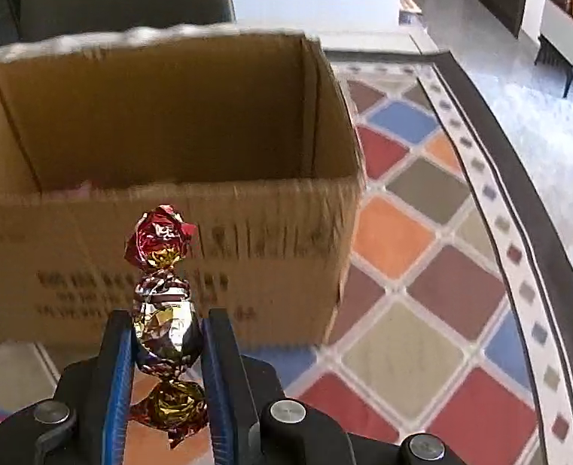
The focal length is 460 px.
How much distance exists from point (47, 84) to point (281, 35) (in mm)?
168

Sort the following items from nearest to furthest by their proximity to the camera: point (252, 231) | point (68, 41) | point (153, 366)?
point (153, 366) < point (252, 231) < point (68, 41)

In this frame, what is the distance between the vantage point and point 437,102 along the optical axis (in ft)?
1.699

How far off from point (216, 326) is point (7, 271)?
173mm

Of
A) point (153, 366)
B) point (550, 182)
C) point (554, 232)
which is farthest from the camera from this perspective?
point (550, 182)

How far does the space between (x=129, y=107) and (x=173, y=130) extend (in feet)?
0.121

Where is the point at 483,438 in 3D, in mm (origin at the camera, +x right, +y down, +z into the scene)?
(134, 130, 261)

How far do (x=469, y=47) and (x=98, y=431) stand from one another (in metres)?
2.709

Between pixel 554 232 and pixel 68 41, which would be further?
pixel 68 41

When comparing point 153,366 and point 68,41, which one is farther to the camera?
point 68,41

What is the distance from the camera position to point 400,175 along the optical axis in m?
0.425

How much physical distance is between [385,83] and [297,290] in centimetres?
38.6

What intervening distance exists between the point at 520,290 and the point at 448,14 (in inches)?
112.27

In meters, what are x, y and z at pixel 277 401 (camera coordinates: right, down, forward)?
(-0.001, 0.032, 0.084)

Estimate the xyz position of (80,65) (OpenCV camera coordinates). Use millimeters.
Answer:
(-136, -114, 279)

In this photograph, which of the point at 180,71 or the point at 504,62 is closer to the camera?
the point at 180,71

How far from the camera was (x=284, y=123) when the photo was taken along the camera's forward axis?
0.334 metres

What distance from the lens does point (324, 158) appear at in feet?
0.928

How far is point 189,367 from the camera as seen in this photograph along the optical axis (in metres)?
0.112

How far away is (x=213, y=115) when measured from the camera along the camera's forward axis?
324mm

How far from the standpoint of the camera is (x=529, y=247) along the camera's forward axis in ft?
1.205

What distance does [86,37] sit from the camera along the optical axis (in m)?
0.642

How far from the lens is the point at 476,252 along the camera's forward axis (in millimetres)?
364
